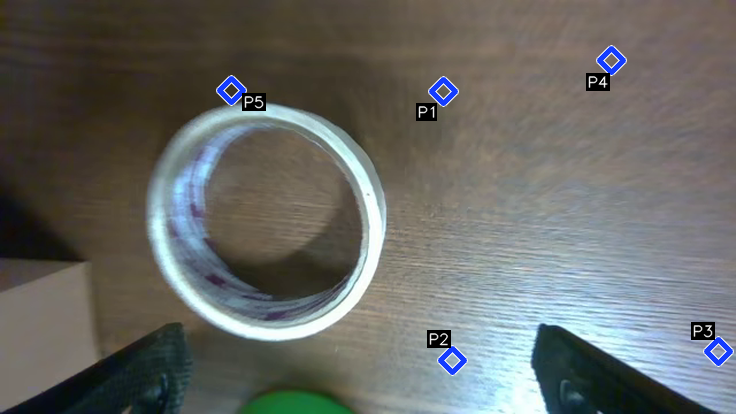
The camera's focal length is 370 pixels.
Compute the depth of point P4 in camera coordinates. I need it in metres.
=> 0.135 metres.
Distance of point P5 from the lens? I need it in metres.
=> 0.156 metres.
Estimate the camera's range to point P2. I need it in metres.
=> 0.165 metres.
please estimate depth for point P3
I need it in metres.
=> 0.149 metres.
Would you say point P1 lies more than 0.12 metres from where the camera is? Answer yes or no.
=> Yes.
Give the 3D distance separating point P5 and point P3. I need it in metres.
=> 0.225 metres.
